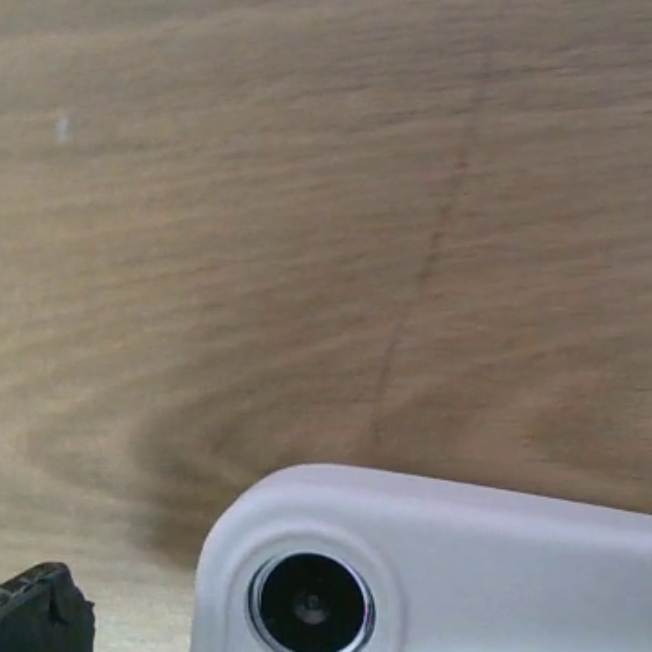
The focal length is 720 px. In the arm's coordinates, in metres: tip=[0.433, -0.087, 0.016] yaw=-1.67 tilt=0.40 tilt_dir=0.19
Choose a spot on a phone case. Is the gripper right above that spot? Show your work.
Phone case: pixel (610, 643)
Going straight down, the gripper lands at: (428, 600)
Offset right in the image ≈ 0.023 m
Offset up in the image ≈ -0.003 m
Image right, in the arm's axes = (cos(yaw), sin(yaw)) = (cos(-1.67), sin(-1.67)) = (-0.099, -0.995)
Image up, in the arm's axes = (-sin(yaw), cos(yaw)) = (0.995, -0.099)
Move = offset right · image right + offset up · image up = 0.023 · (-0.099, -0.995) + (-0.003) · (0.995, -0.099) = (-0.005, -0.023) m
Target = tip + move = (0.433, -0.087) + (-0.005, -0.023) = (0.428, -0.110) m
Length of the move = √((-0.005)² + (-0.023)²) = 0.024 m
Lined up (within 0.02 m)? 0.024 ≥ 0.02, so no
